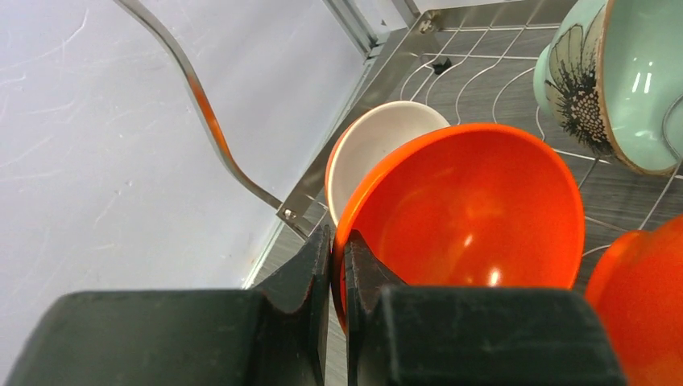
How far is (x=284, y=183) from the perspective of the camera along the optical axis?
56.4 cm

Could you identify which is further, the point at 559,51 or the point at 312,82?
the point at 312,82

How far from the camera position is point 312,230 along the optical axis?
0.383 m

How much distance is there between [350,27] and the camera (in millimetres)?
607

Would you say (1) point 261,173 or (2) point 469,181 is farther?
(1) point 261,173

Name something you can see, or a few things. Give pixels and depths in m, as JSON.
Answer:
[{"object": "pale green bowl", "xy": [628, 80], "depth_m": 0.218}, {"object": "white bowl", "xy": [374, 141], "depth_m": 0.257}]

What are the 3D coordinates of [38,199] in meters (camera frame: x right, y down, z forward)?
(-0.313, 0.005, 0.355)

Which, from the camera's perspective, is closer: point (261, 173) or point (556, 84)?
point (556, 84)

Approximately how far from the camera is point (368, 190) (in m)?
0.124

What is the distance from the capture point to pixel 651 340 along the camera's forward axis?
11.6 cm

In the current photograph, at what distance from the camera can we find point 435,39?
40.7 centimetres

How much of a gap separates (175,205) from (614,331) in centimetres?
45.5

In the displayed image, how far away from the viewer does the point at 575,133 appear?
0.627ft

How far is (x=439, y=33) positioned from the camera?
0.422 metres

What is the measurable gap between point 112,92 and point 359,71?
0.399 meters

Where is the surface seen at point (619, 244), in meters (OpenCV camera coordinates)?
(0.117, 0.020, 0.144)

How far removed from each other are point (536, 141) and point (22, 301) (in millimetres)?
483

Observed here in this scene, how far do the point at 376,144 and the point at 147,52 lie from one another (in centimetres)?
31.9
